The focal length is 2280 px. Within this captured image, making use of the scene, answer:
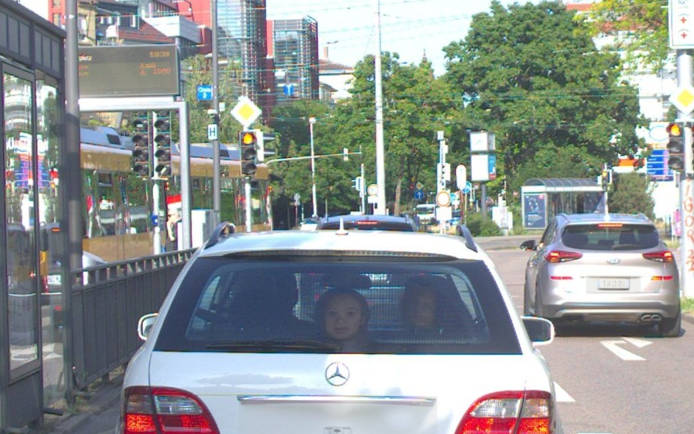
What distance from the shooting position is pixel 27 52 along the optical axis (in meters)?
13.5

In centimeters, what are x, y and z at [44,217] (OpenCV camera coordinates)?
(-184, 0, 1398)

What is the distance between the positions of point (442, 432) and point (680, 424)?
9332mm

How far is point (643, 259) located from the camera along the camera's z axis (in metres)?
29.2

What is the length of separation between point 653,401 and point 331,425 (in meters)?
11.7

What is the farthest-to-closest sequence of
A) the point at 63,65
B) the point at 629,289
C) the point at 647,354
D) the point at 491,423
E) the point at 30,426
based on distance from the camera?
the point at 629,289
the point at 647,354
the point at 63,65
the point at 30,426
the point at 491,423

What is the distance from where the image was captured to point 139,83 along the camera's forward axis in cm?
2747

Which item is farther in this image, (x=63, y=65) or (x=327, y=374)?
(x=63, y=65)

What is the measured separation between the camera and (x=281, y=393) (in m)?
8.14

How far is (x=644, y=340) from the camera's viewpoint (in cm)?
2889

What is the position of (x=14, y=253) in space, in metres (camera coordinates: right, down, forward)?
(-1.87, 0.20, 12.90)

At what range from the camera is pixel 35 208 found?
44.9 ft

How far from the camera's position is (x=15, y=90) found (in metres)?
13.0

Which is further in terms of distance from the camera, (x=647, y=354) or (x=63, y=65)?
(x=647, y=354)

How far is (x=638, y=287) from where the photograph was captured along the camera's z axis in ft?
95.8

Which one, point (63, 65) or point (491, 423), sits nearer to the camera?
point (491, 423)

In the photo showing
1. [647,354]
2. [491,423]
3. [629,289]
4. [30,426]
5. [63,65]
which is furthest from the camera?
[629,289]

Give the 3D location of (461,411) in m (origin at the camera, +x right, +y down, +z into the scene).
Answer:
(0.41, 0.69, 8.14)

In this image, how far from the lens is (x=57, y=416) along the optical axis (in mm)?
14401

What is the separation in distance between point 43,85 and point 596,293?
632 inches

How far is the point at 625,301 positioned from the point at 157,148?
14.5 m

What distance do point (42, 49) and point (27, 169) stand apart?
106 centimetres

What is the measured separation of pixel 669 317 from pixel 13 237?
58.5ft
